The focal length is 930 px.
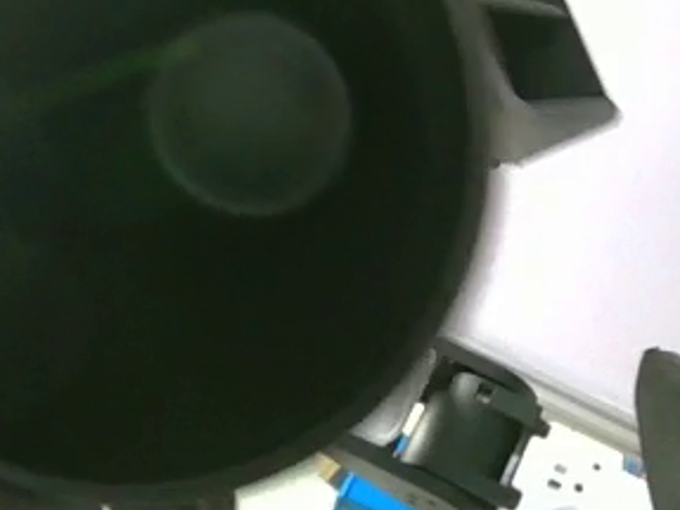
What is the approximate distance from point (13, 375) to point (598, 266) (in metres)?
0.740

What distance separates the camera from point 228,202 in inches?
5.70

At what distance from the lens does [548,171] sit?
76.2 centimetres

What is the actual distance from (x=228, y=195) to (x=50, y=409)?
4.6 cm

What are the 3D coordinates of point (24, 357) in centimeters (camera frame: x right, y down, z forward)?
(-3.8, 1.2, 11.7)

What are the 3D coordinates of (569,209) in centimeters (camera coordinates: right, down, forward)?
(19.5, -3.8, 77.7)

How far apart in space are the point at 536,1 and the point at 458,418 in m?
0.395

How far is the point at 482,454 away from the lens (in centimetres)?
54.0

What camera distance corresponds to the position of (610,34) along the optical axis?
660mm

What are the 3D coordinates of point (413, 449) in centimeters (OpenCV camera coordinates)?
(4.4, 11.4, 54.7)

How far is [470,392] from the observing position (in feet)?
1.829

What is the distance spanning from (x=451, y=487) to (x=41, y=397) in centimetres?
43.9

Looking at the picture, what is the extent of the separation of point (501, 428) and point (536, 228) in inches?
11.75

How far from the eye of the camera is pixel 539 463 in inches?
22.07

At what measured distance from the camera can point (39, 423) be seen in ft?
0.355

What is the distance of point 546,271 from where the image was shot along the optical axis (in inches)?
32.84

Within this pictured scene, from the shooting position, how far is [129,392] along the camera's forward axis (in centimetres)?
11.6

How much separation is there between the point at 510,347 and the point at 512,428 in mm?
376
